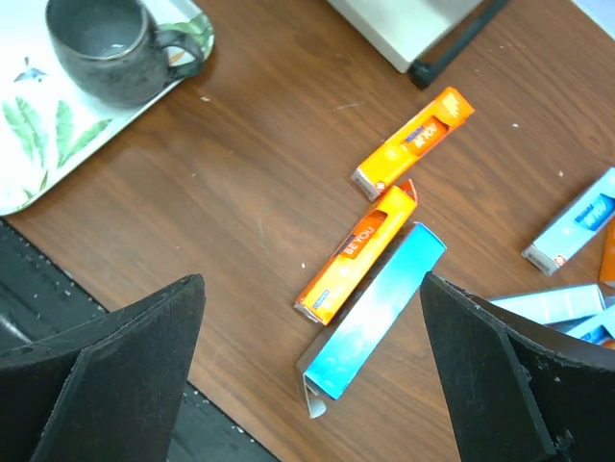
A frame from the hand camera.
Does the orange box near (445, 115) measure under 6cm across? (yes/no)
Yes.

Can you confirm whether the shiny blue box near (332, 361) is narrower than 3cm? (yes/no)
No.

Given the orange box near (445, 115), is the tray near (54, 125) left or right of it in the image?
Left.

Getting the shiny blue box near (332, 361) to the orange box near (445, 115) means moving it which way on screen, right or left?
Right.

